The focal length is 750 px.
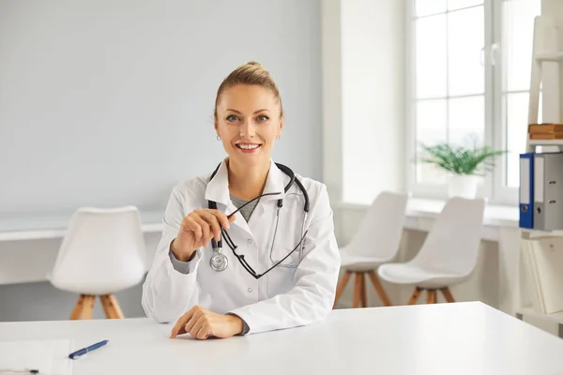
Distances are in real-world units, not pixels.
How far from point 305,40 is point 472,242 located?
198cm

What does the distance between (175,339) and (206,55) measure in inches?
128

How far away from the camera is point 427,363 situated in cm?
144

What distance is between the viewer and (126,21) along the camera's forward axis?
4426mm

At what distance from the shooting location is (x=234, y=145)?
1905 mm

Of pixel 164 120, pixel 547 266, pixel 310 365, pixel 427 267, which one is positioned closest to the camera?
pixel 310 365

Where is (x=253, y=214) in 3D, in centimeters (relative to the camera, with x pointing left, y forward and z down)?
(7, 198, 7)

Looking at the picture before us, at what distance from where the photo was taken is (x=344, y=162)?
480 centimetres

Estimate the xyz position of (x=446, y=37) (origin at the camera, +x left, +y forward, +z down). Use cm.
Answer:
(-102, 464, -93)

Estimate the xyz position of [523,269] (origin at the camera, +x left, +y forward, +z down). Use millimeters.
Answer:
(-1046, 3242, 356)

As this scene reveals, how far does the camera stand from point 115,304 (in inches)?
147

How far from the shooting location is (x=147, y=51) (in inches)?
176

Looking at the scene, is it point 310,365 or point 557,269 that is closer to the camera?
point 310,365

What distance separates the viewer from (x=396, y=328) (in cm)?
170

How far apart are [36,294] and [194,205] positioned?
2.66 meters

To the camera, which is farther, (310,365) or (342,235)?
(342,235)

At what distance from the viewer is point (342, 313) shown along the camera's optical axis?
1.86 m

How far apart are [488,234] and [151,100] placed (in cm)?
212

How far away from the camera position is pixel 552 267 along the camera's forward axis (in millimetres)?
3119

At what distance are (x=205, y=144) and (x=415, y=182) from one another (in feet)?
4.57

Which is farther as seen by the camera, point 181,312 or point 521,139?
point 521,139

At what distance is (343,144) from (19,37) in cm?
204

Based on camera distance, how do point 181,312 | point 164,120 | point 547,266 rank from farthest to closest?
point 164,120, point 547,266, point 181,312
